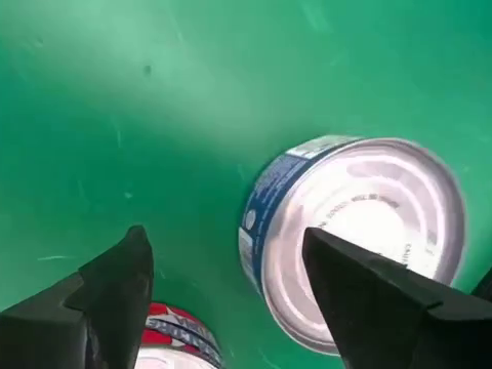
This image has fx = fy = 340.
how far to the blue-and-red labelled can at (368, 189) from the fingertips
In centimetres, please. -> 5.4
